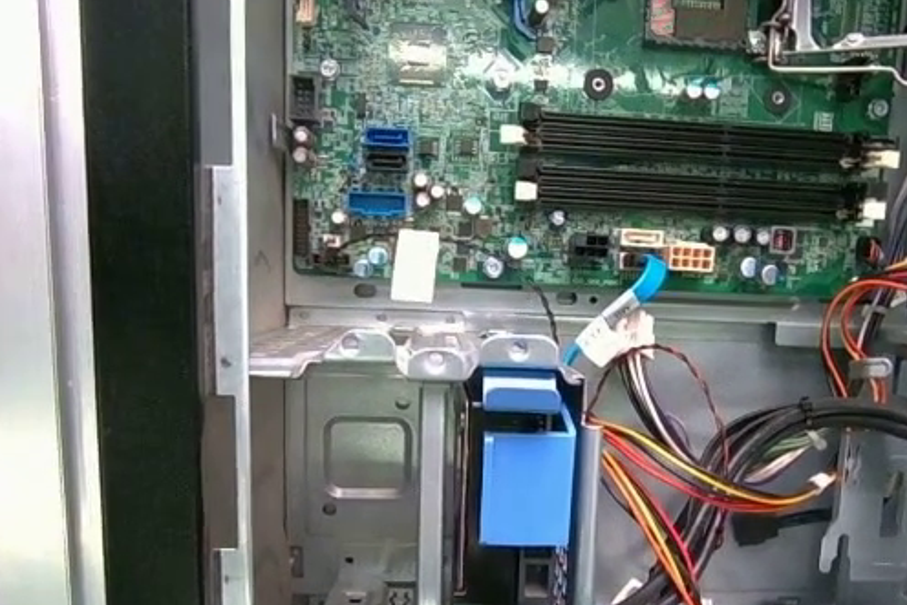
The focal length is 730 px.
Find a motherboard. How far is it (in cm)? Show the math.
Position in the image: (567, 110)
Edge pixels: (290, 104), (888, 122)
Apparent size = √((888 - 290)² + (122 - 104)²) = 598 px
Physical size ≈ 24.8 cm
Depth = focal length × physical size / apparent size = 730 × 24.8 / 598 = 30.3 cm
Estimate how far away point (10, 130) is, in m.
0.29
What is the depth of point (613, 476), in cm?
26.6
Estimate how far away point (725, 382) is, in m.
0.33
